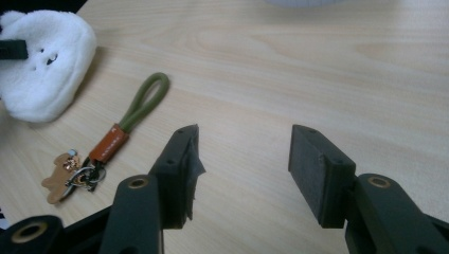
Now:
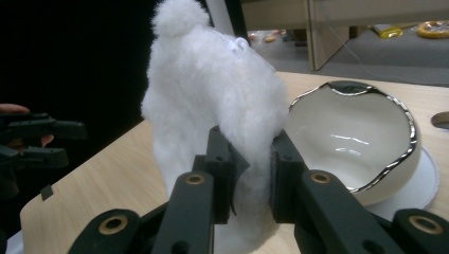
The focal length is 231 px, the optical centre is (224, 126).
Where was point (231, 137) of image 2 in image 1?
moved
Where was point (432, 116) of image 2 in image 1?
out of view
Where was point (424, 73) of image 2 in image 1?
out of view
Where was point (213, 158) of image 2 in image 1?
on the gripper
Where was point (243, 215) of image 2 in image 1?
moved
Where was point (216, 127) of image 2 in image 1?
moved
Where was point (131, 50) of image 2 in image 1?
out of view
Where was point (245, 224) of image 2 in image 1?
moved
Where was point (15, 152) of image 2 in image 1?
out of view
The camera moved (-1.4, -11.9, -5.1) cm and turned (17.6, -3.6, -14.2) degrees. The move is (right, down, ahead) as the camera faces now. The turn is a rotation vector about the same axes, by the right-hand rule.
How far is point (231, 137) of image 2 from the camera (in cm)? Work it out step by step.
Same point in image 1: it moved, so can't triangulate
Depth ≈ 8.8 cm
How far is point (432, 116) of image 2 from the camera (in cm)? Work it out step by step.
Same point in image 1: out of view, so can't triangulate
Depth ≈ 32.4 cm
